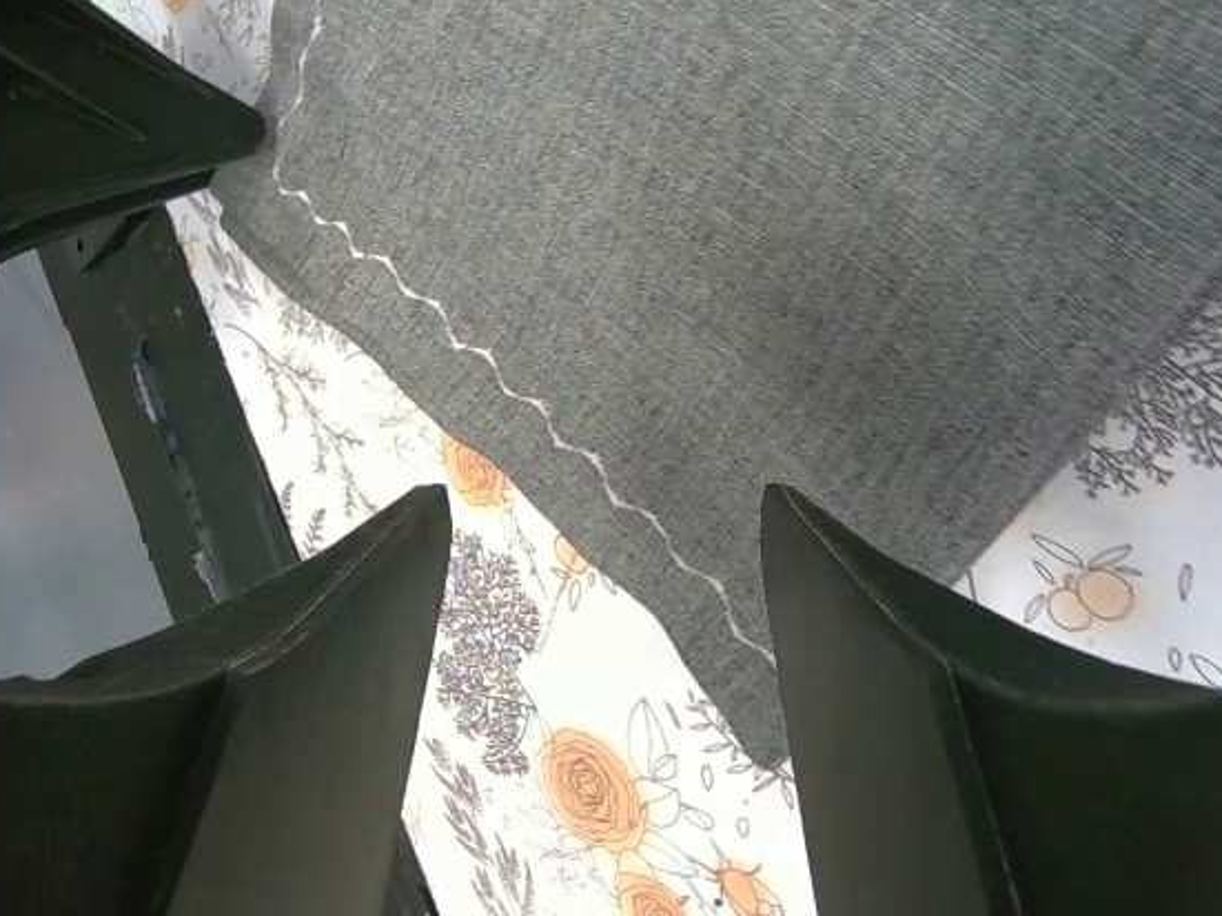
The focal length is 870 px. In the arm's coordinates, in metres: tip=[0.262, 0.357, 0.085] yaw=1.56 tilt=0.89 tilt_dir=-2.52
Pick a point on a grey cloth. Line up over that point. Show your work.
Grey cloth: at (810, 167)
Where the gripper would land: (763, 435)
Offset right in the image ≈ 0.008 m
Offset up in the image ≈ 0.059 m
Image right, in the arm's axes = (cos(yaw), sin(yaw)) = (cos(1.56), sin(1.56)) = (0.011, 1.000)
Image up, in the arm's axes = (-sin(yaw), cos(yaw)) = (-1.000, 0.011)
Move = offset right × image right + offset up × image up = 0.008 × (0.011, 1.000) + 0.059 × (-1.000, 0.011) = (-0.059, 0.009) m
Target = tip + move = (0.262, 0.357) + (-0.059, 0.009) = (0.203, 0.366) m
Distance to move = √((-0.059)² + 0.009²) = 0.060 m
Lined up to begin with (within 0.02 m)? 0.060 ≥ 0.02, so no
